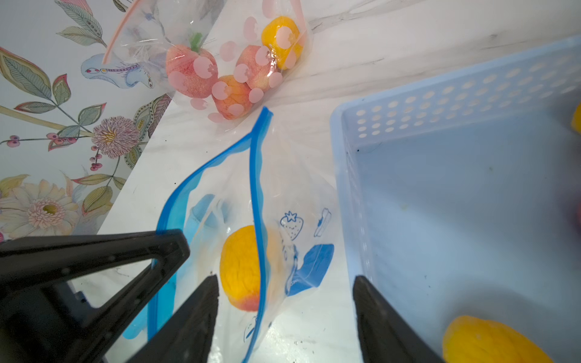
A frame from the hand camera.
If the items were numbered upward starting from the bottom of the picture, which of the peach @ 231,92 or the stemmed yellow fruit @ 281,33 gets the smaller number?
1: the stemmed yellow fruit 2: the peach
2
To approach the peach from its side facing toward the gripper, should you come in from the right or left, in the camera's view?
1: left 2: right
2
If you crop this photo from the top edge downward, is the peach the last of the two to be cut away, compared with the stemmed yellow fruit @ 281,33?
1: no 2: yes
2
